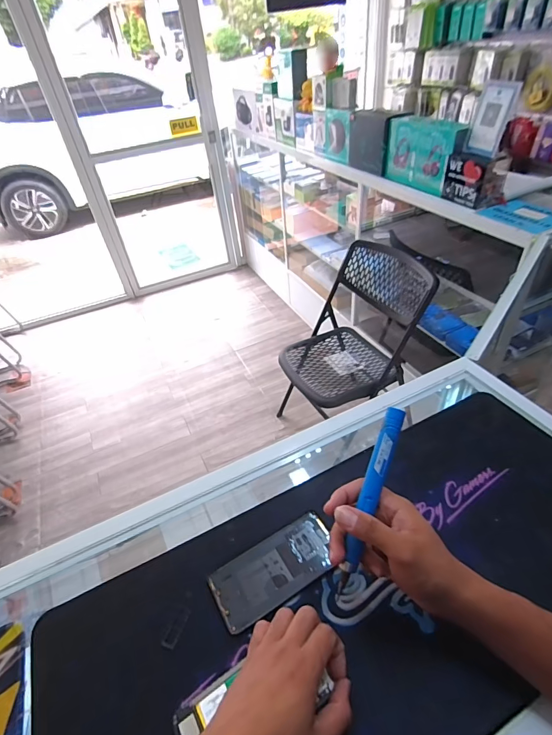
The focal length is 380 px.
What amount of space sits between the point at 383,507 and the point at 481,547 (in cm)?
16.8

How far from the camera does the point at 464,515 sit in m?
0.471

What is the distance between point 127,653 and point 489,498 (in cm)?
44.9

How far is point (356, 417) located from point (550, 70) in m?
2.454

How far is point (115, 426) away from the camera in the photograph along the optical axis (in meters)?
1.989

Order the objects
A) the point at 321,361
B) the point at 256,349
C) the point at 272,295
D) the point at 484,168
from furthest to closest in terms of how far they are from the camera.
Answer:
the point at 272,295 > the point at 256,349 > the point at 321,361 > the point at 484,168

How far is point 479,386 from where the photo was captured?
64.1 centimetres

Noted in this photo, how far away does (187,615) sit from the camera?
41.8 cm

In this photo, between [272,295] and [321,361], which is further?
[272,295]

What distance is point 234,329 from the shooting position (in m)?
2.495

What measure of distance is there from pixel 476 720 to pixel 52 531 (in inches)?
68.10

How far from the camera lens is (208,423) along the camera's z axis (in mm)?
1950

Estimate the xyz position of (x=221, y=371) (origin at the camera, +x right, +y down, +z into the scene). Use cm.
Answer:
(-31.9, 2.7, 222.3)

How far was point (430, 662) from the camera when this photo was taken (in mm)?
367

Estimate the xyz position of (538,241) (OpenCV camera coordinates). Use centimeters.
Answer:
(69.0, -33.1, 101.4)

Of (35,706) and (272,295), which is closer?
(35,706)

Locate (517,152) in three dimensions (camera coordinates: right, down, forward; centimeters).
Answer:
(139.8, -124.8, 224.3)

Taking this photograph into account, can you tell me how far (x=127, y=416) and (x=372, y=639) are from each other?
1.865 metres

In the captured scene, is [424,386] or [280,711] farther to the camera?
[424,386]

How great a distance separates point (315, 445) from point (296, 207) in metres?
1.978

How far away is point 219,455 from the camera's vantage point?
1.805 metres

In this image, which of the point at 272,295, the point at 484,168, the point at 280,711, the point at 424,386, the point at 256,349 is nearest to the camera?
the point at 280,711

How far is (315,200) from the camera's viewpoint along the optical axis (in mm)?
2070
